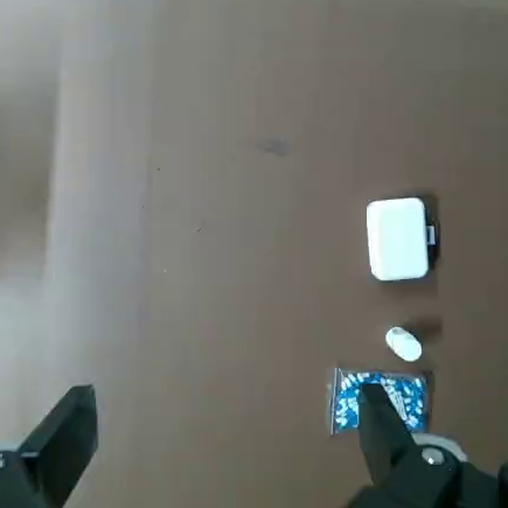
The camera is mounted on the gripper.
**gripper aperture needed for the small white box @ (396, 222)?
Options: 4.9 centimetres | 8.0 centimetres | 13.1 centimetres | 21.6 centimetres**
8.0 centimetres

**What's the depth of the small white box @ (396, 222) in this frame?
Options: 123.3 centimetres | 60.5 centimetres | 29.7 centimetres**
60.5 centimetres

